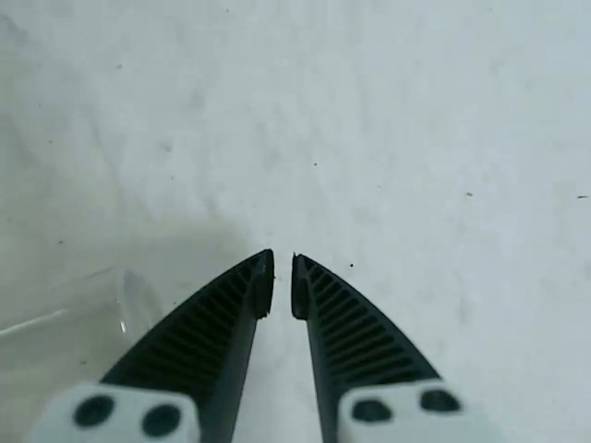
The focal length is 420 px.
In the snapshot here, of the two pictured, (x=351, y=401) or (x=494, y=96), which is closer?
(x=351, y=401)

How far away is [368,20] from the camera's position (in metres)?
0.164

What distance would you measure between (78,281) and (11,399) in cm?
4.5

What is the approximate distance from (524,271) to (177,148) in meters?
0.142

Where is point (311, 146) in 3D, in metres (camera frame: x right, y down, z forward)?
(0.003, -0.029, 0.159)

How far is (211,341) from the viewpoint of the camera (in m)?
0.095

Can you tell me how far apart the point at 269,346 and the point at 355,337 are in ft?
0.208

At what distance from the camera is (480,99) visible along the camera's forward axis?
0.168 m

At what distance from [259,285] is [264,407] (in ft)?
0.186

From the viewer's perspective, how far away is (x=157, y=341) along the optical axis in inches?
3.67

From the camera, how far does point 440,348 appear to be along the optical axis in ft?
0.524

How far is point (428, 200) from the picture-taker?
16.3 centimetres

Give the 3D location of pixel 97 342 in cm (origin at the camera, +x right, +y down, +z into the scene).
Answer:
(-7.2, 4.2, 14.5)

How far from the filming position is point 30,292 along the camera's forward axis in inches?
5.64

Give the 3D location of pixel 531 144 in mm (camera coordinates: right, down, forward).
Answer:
(92, -31, 169)

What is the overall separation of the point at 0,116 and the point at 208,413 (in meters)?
0.134

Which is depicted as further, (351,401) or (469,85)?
(469,85)

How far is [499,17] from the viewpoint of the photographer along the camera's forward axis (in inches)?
6.72

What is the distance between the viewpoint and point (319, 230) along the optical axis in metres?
0.157

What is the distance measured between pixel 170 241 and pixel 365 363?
3.53 inches
